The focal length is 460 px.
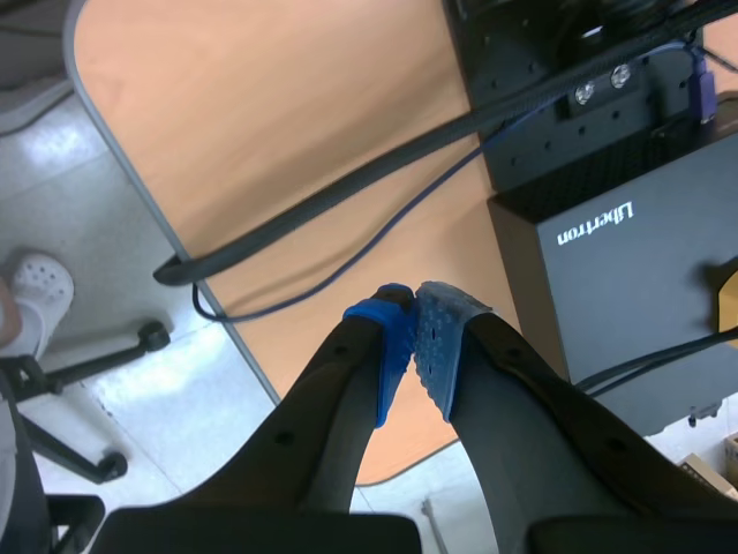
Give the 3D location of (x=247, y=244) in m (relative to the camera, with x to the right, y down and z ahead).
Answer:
(-0.087, -0.029, 0.316)

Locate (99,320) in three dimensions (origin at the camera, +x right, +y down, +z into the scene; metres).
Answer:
(-0.681, 0.085, 1.125)

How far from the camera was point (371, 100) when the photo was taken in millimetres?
322

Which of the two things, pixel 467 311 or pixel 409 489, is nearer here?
pixel 467 311

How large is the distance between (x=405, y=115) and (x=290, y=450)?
30.6 cm

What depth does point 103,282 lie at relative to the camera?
1.091 m

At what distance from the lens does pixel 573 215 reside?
0.304 meters

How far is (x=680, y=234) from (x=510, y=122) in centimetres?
14.9

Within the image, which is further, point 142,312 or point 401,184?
point 142,312

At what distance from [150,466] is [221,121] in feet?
4.248

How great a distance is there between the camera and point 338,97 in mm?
317

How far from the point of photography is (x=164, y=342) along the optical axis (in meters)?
1.128

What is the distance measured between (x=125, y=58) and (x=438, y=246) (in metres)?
0.256

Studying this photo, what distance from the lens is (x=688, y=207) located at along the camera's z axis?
32.1 cm

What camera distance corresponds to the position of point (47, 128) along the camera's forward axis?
94.7 centimetres

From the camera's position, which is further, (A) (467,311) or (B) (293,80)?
(B) (293,80)

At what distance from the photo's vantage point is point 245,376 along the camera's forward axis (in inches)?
49.36

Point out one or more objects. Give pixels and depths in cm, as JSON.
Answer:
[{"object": "black case", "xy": [623, 266], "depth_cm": 32.8}]
